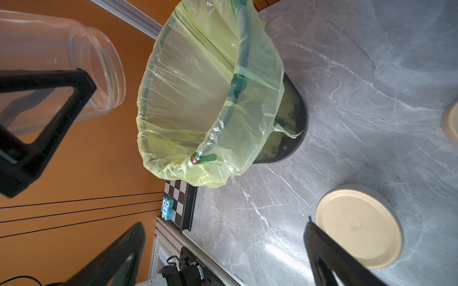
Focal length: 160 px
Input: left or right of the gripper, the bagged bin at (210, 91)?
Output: Left.
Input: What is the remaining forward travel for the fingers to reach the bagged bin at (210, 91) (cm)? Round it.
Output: 29 cm.
